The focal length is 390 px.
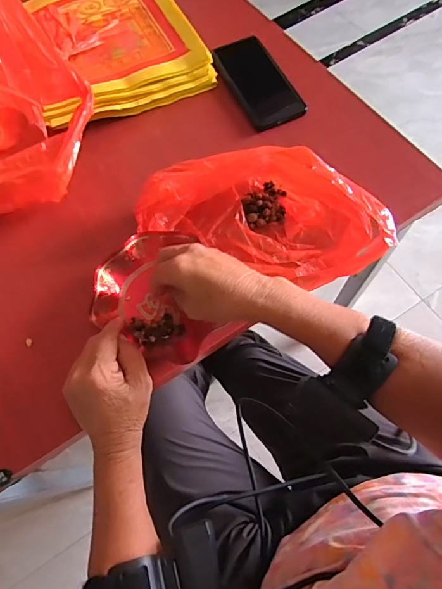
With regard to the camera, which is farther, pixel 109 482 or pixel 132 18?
pixel 132 18

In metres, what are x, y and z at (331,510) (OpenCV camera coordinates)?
(0.110, 0.214, 0.386)

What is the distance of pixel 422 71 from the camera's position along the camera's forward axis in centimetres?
124.5

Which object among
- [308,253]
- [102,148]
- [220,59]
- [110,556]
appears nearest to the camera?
[110,556]

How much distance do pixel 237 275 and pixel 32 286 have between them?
25.2cm

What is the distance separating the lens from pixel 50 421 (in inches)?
15.20

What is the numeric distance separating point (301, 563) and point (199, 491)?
140mm

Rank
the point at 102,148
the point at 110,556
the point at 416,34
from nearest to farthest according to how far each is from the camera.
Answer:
the point at 110,556 < the point at 102,148 < the point at 416,34

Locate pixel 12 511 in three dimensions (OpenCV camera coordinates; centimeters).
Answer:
(-45.6, 47.6, 85.3)

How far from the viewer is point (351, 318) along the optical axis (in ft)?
1.039

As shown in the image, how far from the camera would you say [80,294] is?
0.437 meters

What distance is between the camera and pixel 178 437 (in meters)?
0.492

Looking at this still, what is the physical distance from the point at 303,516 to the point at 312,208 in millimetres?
333

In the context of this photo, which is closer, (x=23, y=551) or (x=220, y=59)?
(x=220, y=59)

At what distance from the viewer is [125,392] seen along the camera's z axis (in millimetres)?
338

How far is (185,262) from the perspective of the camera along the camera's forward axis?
0.333 meters

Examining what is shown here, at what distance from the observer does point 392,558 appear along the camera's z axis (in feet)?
0.921

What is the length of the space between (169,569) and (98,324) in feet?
0.738

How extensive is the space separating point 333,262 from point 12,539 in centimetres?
89.8

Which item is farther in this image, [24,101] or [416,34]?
[416,34]

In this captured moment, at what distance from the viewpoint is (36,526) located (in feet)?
2.778

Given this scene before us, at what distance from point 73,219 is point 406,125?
48.49 inches

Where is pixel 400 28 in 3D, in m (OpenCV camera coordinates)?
(0.634, -0.939, 1.374)
